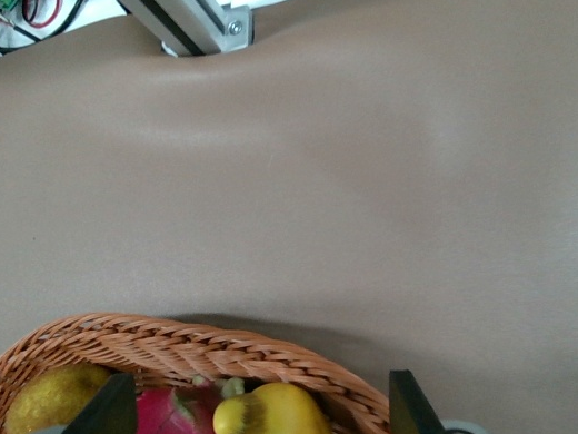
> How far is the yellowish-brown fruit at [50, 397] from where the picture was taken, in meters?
0.26 m
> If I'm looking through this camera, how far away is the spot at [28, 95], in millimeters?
417 mm
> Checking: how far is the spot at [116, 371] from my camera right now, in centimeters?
30 cm
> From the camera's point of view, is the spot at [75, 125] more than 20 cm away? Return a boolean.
true
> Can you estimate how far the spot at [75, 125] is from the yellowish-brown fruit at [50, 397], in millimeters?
239 mm
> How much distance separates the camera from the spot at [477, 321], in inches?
10 in
